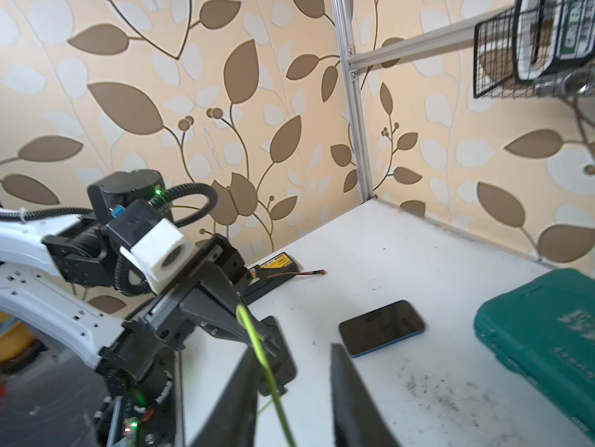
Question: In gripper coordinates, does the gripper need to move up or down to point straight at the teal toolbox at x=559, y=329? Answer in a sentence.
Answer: To aim directly at the teal toolbox at x=559, y=329, the end effector must shift, in its own frame, down.

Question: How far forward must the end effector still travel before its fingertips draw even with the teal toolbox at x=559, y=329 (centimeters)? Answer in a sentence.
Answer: The axial distance from the jaws to the teal toolbox at x=559, y=329 is 17.6 cm.

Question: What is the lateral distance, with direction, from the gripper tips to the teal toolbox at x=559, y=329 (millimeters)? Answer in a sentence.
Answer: To be in line with the teal toolbox at x=559, y=329, the fingertips should slide 358 mm to the right.

